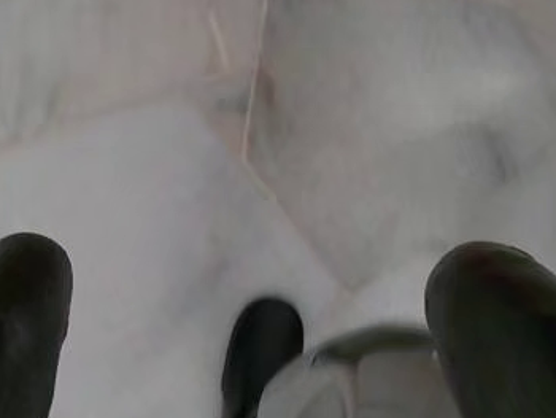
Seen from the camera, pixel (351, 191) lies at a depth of 654 mm.
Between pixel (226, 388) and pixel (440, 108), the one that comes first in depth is pixel (226, 388).
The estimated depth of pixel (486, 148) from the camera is 684 mm.
